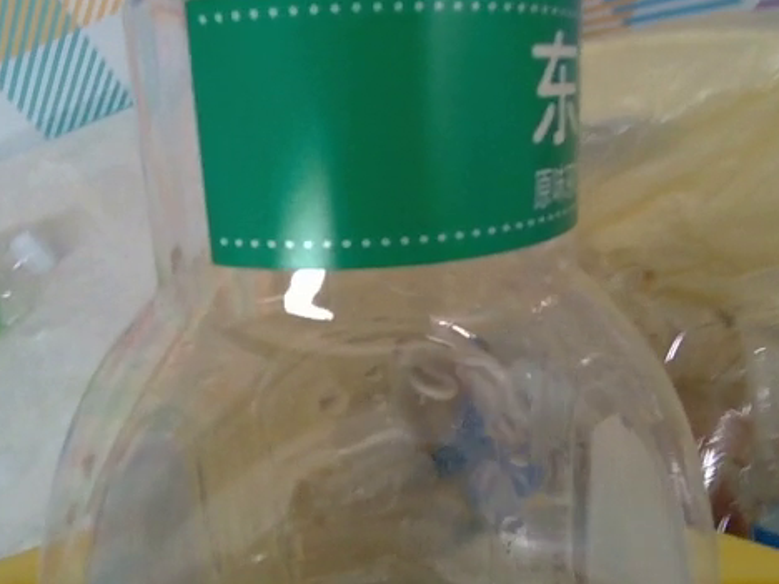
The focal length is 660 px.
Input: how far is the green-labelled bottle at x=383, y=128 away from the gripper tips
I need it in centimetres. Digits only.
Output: 6.2
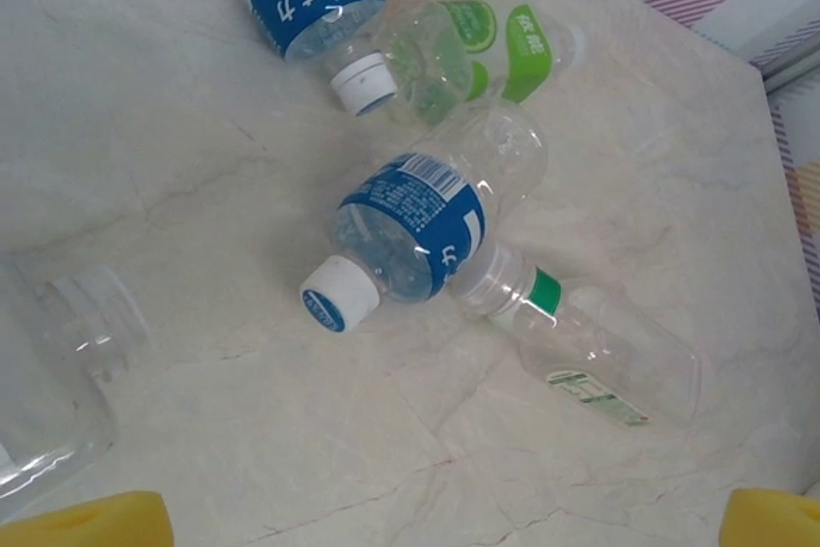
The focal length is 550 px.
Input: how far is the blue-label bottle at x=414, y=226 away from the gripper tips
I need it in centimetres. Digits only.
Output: 16.7
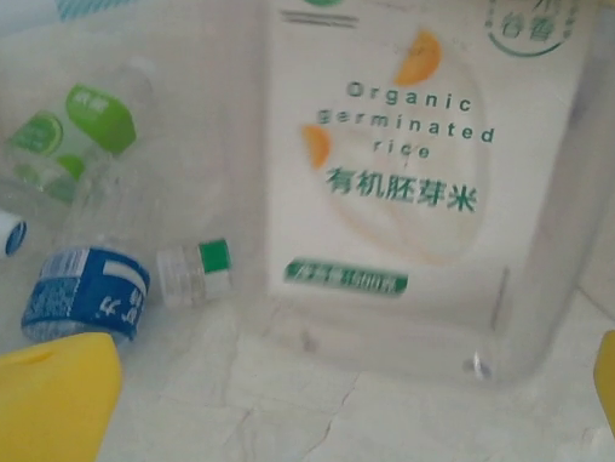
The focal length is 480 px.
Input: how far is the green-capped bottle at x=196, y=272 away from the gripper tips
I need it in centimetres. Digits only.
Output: 24.6
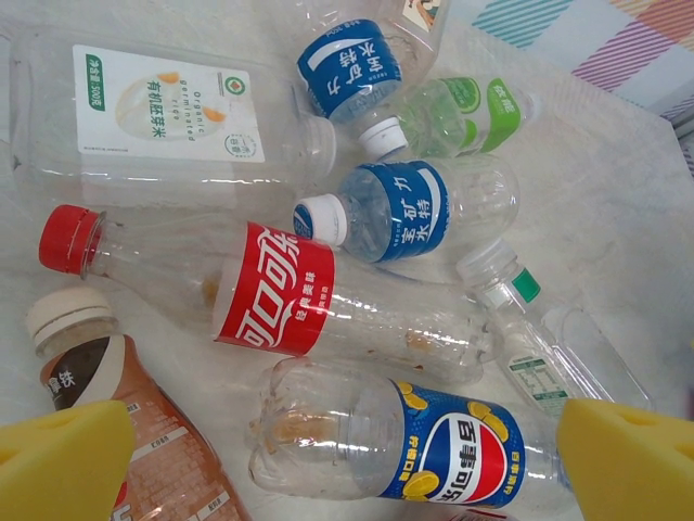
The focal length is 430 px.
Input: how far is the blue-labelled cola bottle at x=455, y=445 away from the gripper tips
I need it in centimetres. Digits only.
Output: 13.8
